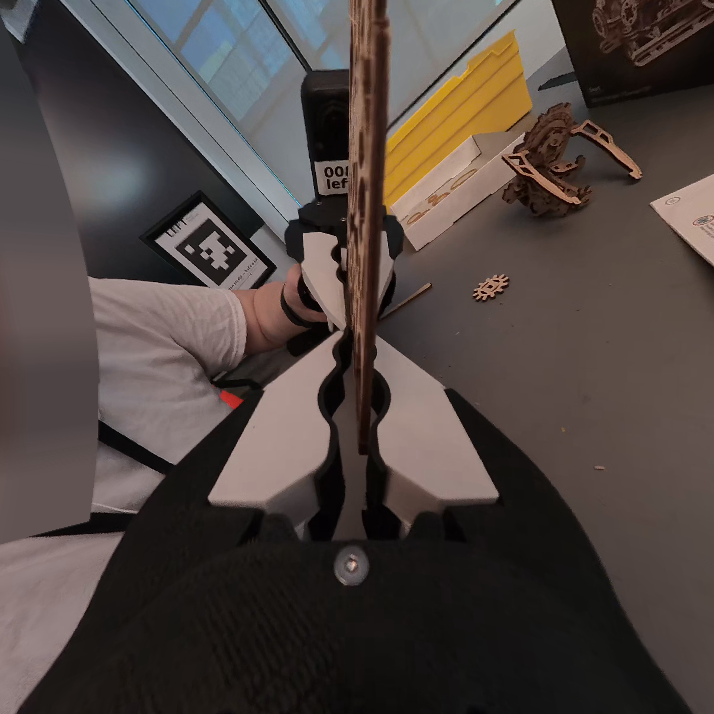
Tell me the depth offset from the dark kit box at (637, 50) to the yellow bin at (463, 116). Roughly is fine.
21 centimeters
how far away is the thin wooden strip at (410, 298) from the camera in this shot
Roughly is fine.
34 centimeters
Depth reading at point (657, 611)? Roughly is fine.
9 centimeters
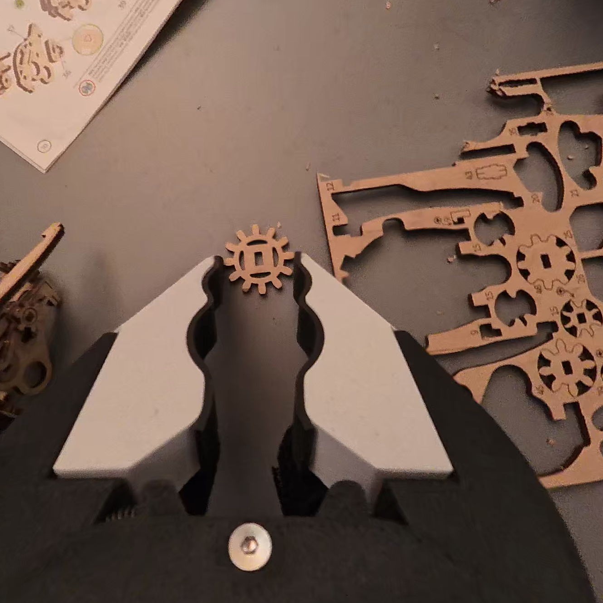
how far away is the small wooden gear at (259, 259) from the camera in this shot
Roughly is fine.
16 centimeters
Depth reading at the punched wooden parts sheet at (562, 280)? Roughly is fine.
16 centimeters
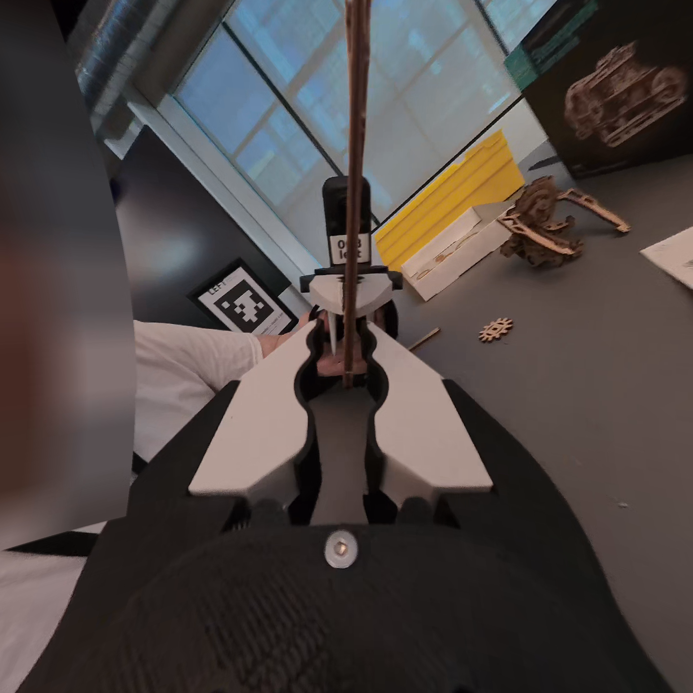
how far away is the small wooden gear at (496, 330) from the camera in this shot
Roughly is fine.
26 centimeters
Depth reading at point (598, 26)? Roughly is fine.
24 centimeters
